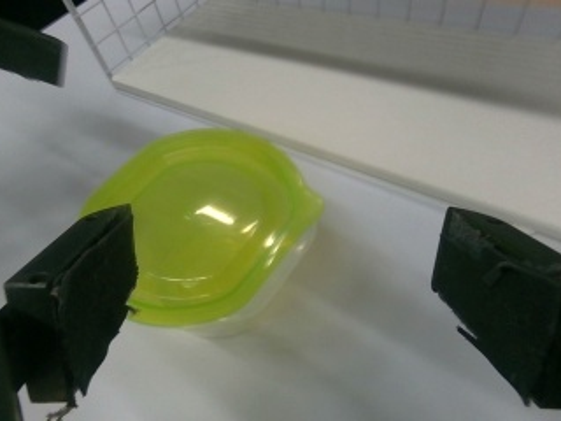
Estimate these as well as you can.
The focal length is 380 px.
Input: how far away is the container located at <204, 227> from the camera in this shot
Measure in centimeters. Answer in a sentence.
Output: From the lens, the container located at <204, 227> is about 16.7cm away.
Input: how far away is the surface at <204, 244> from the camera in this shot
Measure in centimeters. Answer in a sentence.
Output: From the lens, the surface at <204, 244> is about 16.2cm away.
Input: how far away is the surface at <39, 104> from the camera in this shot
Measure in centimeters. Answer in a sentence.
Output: From the lens, the surface at <39, 104> is about 35.4cm away.
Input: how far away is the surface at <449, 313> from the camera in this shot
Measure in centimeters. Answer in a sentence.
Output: From the lens, the surface at <449, 313> is about 19.0cm away.
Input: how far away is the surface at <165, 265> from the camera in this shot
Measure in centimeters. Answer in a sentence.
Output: From the lens, the surface at <165, 265> is about 15.9cm away.
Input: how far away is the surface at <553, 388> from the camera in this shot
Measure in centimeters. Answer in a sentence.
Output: From the lens, the surface at <553, 388> is about 7.2cm away.
